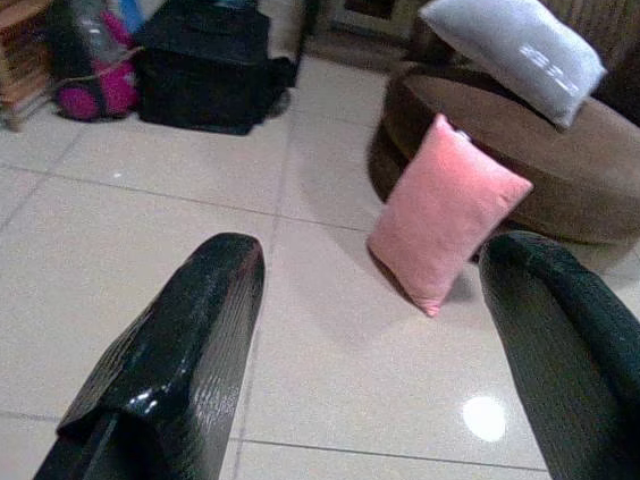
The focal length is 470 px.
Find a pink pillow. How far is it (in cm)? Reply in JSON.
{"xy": [453, 194], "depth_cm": 92.2}
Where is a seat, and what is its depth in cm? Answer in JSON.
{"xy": [612, 177], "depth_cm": 96.6}
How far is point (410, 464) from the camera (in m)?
0.796
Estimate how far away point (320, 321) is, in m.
0.965
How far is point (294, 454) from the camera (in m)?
0.766
